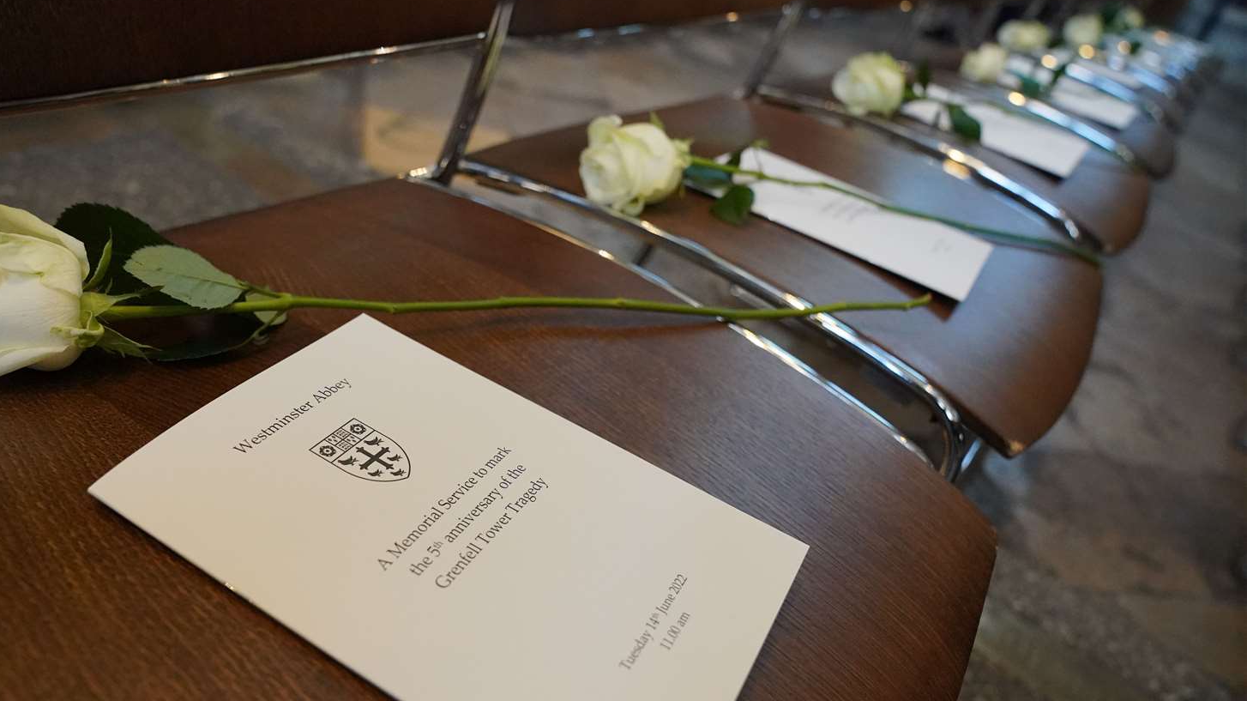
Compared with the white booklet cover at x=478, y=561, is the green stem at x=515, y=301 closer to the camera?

no

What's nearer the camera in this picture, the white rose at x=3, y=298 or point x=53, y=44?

the white rose at x=3, y=298

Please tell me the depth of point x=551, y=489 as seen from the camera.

332 millimeters

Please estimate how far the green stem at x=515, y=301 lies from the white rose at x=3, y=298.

196 millimeters

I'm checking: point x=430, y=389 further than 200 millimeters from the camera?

yes

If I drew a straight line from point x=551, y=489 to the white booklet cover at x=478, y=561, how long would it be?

43 millimeters

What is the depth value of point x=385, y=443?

331 millimeters

